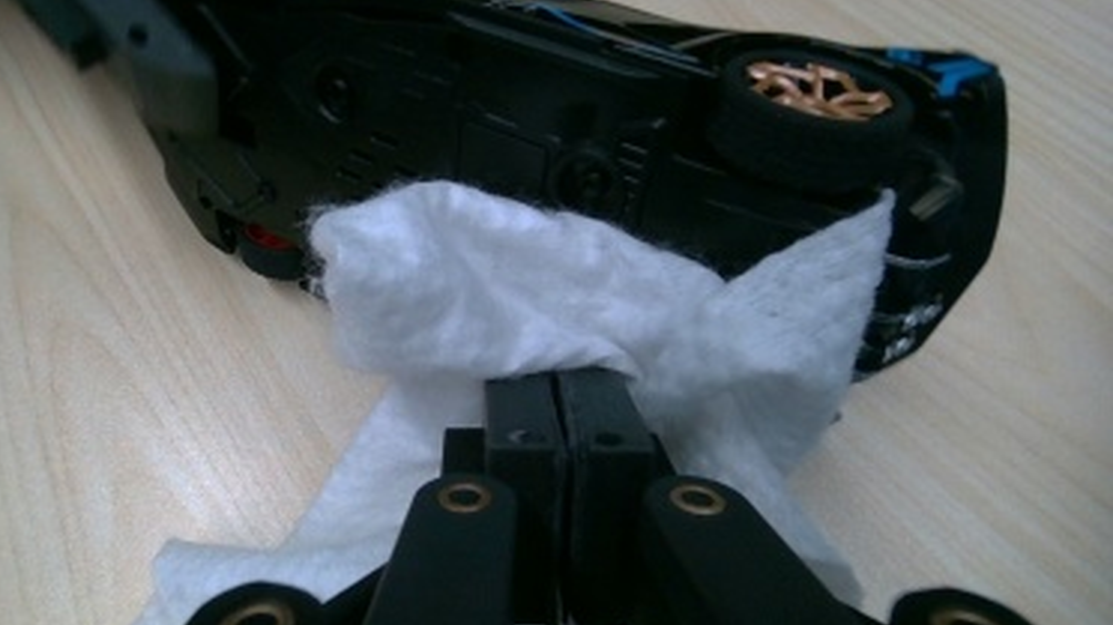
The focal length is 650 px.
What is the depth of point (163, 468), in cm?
13.0
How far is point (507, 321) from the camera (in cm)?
8.8
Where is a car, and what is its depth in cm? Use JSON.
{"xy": [710, 136], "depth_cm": 7.7}
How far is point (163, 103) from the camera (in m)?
0.094
